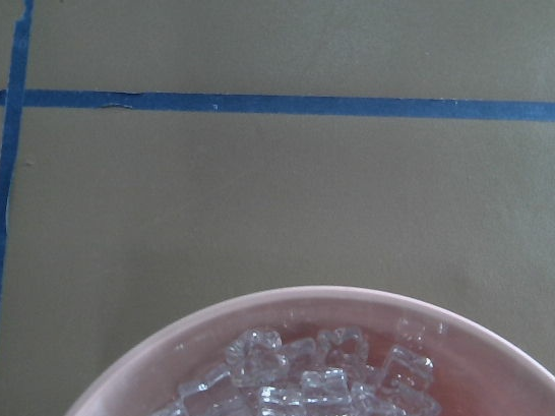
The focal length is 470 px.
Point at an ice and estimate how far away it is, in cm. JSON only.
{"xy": [257, 363], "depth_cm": 19.8}
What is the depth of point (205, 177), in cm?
25.6
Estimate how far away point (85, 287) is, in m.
0.254
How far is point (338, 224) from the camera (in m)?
0.249
